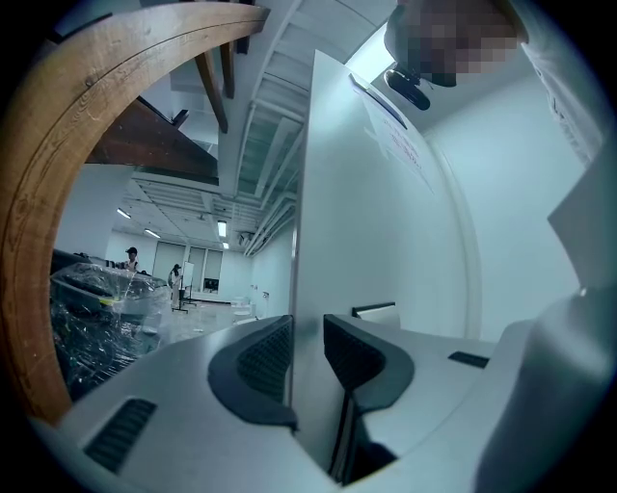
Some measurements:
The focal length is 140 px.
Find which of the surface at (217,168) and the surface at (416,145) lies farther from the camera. the surface at (217,168)
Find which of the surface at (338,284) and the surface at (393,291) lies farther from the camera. the surface at (393,291)
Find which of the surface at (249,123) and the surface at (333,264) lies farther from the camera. the surface at (249,123)
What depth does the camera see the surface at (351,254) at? ~13.2 cm
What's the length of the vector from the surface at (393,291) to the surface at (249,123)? ~147.6 cm
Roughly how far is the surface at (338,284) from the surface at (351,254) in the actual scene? ~3.1 cm
